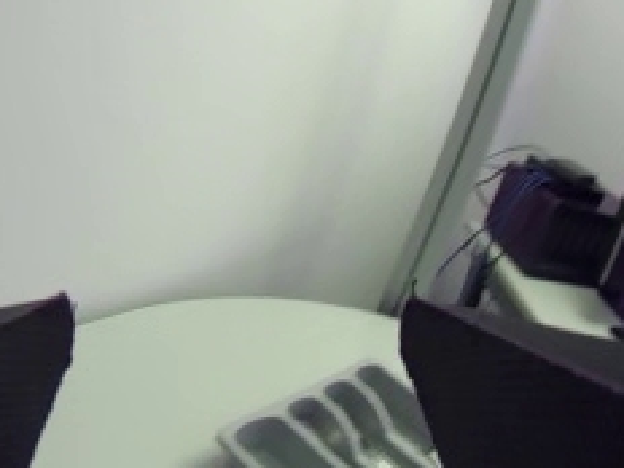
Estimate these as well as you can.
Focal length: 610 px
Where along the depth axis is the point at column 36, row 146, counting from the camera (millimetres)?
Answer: I'd say 608 millimetres.
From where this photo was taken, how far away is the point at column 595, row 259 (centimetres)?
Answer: Somewhere near 140.1 centimetres.
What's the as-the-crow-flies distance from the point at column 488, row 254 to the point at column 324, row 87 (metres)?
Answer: Approximately 0.724 metres.
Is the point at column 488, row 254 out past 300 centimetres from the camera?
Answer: No
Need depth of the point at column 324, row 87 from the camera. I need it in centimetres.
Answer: 95.4 centimetres from the camera.
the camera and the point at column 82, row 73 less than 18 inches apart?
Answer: No
